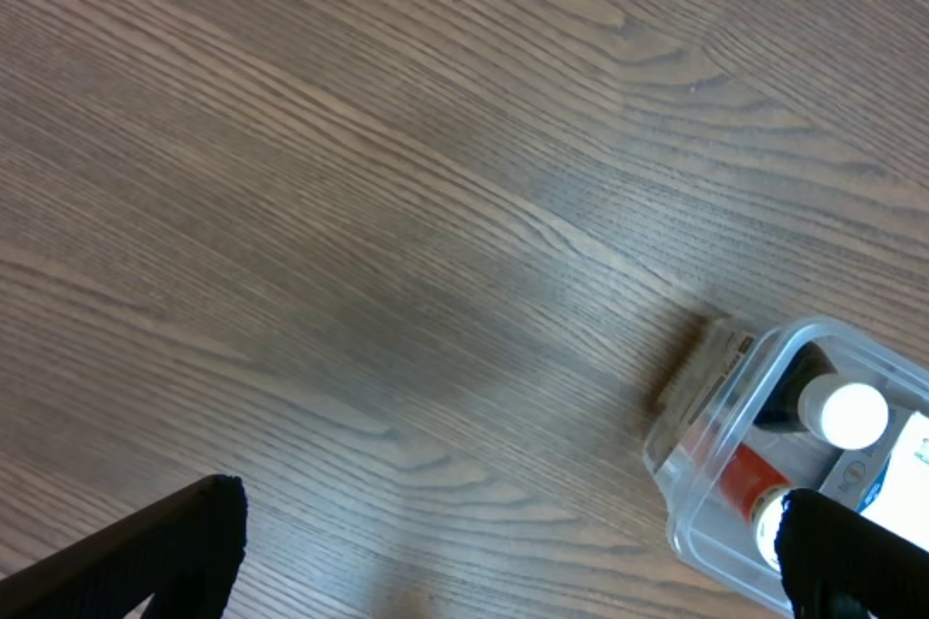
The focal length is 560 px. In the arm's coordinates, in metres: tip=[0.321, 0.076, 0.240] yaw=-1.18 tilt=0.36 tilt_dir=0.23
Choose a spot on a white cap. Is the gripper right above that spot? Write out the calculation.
White cap: at (842, 404)
Where the gripper would land: (484, 324)
Error right in the image ≈ 0.150 m
Error up in the image ≈ -0.020 m
Image right, in the arm's axes = (cos(yaw), sin(yaw)) = (cos(-1.18), sin(-1.18)) = (0.381, -0.925)
Image up, in the arm's axes = (-sin(yaw), cos(yaw)) = (0.925, 0.381)
Move = error right · image right + error up · image up = 0.150 · (0.381, -0.925) + (-0.020) · (0.925, 0.381) = (0.039, -0.146) m
New position = tip + move = (0.321, 0.076) + (0.039, -0.146) = (0.360, -0.070) m
Distance to move = √(0.039² + (-0.146)²) = 0.151 m
Lined up (within 0.02 m)? 0.151 ≥ 0.02, so no
